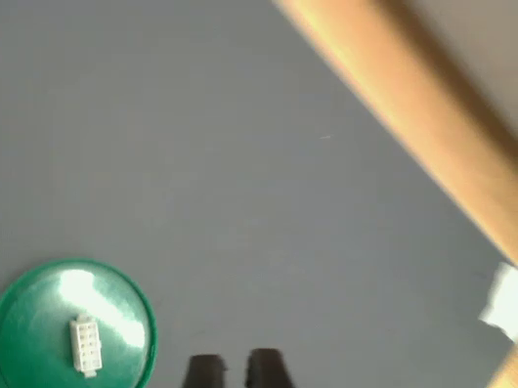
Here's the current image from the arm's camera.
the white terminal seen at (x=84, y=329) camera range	12 in
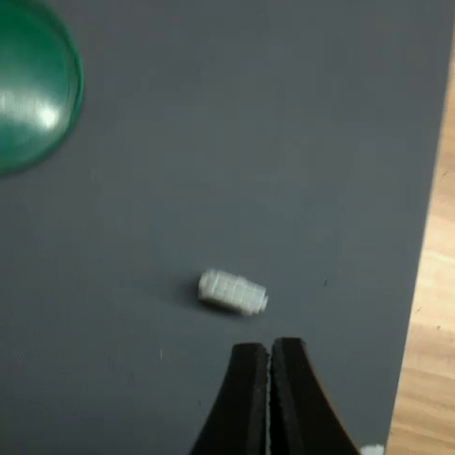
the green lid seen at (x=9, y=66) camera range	10 in
